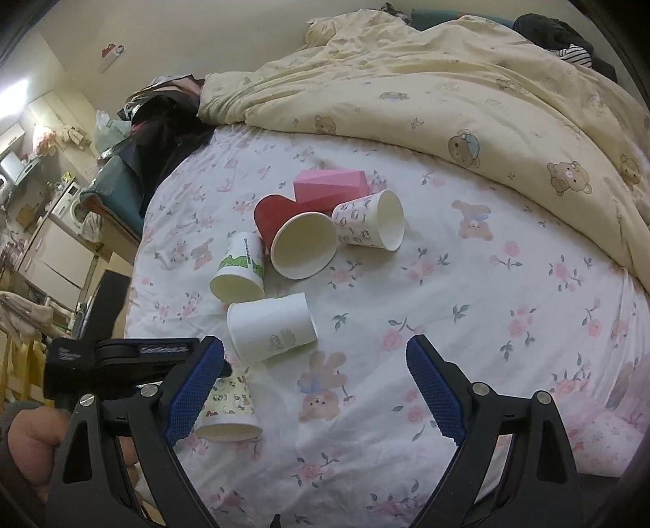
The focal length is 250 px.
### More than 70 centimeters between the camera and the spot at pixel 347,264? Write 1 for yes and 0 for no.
0

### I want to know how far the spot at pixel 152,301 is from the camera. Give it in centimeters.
39.9 centimeters.

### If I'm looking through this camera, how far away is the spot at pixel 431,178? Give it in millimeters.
312 millimeters.

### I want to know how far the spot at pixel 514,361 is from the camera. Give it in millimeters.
165 millimeters.

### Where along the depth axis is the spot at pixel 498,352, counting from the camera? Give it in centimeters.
17.8 centimeters.

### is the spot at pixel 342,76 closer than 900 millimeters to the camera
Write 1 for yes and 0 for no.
1

